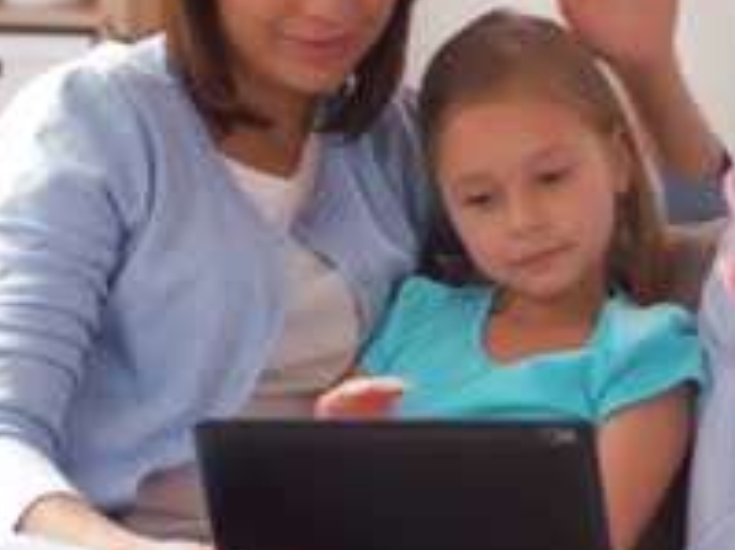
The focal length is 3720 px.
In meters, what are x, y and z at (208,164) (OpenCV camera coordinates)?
(-0.11, -0.08, 2.62)

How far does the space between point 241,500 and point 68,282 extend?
300mm

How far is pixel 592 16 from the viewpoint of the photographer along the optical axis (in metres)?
2.75

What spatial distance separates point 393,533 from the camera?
229 centimetres

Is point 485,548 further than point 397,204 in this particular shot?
No

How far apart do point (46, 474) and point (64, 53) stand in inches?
65.0

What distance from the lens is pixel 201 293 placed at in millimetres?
2577

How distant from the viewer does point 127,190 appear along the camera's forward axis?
259 centimetres

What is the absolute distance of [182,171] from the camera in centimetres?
261

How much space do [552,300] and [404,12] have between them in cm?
23

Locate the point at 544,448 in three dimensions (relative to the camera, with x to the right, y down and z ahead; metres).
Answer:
(0.11, 0.10, 2.22)

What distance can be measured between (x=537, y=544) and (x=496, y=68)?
0.45 m

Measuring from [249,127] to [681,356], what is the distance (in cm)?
36

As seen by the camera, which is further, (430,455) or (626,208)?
(626,208)

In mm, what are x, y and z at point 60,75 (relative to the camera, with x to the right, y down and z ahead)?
(-216, -141, 2636)

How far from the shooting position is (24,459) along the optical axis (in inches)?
97.9

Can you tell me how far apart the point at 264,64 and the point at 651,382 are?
35 centimetres

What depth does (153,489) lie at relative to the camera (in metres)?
2.58

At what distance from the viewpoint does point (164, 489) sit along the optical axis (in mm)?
2584

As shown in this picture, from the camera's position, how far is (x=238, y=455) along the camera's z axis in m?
2.29

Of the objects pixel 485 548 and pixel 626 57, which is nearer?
pixel 485 548
